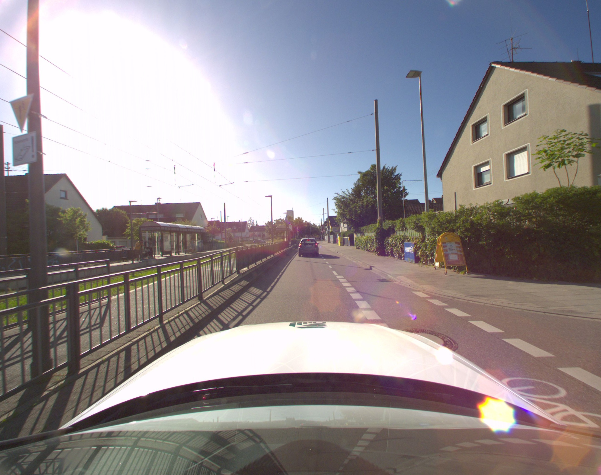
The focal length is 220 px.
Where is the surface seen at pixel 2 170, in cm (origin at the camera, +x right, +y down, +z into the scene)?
(-2287, -490, 1703)

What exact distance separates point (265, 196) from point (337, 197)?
11290 millimetres

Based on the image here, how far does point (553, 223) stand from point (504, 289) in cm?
305

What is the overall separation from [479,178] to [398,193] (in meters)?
8.40

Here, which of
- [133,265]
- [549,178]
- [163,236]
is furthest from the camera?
[163,236]

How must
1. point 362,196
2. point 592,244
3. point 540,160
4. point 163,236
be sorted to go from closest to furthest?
1. point 592,244
2. point 540,160
3. point 163,236
4. point 362,196

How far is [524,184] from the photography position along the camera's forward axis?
36.5 ft

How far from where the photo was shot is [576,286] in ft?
19.1

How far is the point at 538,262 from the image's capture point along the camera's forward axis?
22.2ft

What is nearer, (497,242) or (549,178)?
(497,242)

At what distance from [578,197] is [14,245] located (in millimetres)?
32312

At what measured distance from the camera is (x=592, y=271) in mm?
6052

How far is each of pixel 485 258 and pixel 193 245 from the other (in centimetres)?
2747

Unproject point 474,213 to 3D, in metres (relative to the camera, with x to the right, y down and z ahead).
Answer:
(5.90, -0.77, 7.83)

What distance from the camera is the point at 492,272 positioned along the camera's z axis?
7.58m

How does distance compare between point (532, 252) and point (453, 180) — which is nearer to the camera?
point (532, 252)

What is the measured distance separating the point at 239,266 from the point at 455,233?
8.11m

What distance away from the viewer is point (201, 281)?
18.0 ft

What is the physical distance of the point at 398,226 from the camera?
43.4ft

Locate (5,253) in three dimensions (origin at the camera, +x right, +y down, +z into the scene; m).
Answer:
(-22.69, 1.29, 17.03)

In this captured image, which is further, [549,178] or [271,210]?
[271,210]

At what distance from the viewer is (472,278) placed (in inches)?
280

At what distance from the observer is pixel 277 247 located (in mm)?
19012
